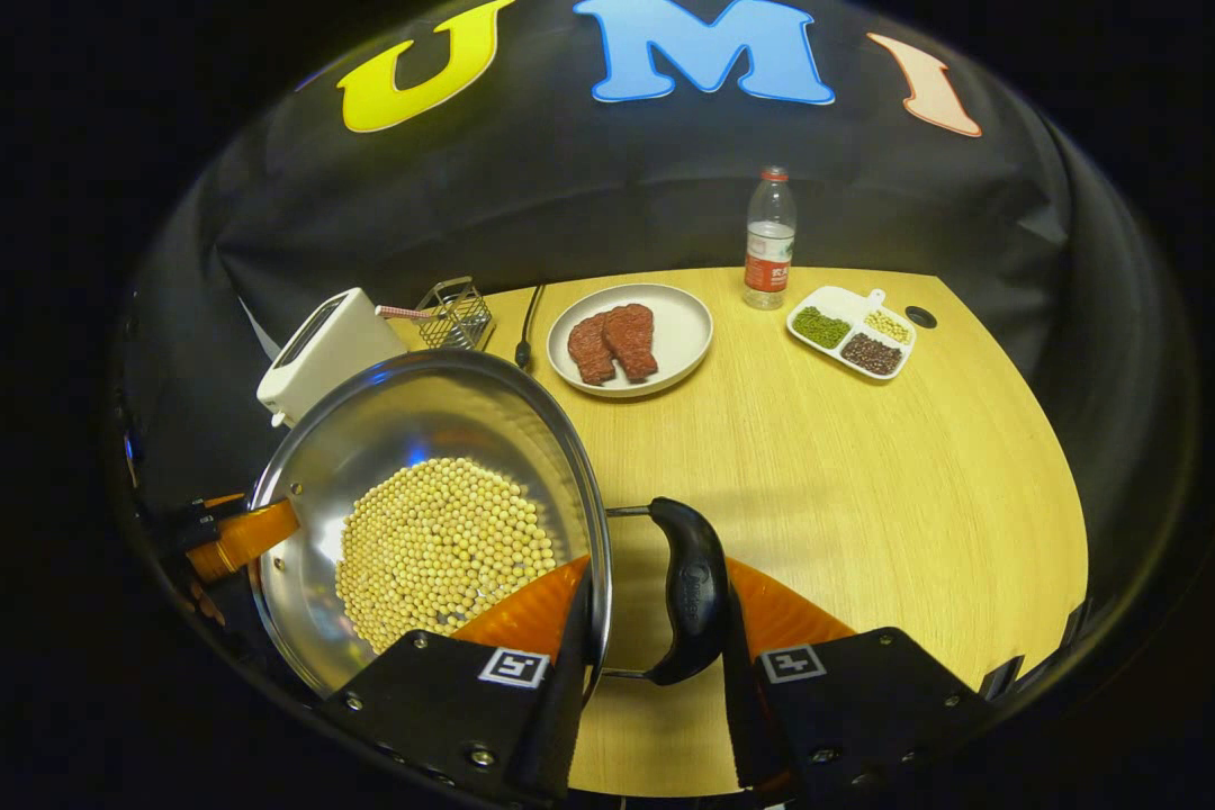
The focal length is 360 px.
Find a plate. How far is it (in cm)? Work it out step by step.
Pixel: (682, 313)
Endpoints: (548, 340), (711, 340)
Size in the image = 711 − 548 = 163 px
True size ≈ 20.9 cm
Depth = focal length × true size / size in the image = 360 × 20.9 / 163 = 46.2 cm
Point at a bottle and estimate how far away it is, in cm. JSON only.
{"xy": [772, 204], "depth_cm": 34.8}
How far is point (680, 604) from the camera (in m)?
0.097
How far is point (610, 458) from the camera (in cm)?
36.6
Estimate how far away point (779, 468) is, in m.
0.327
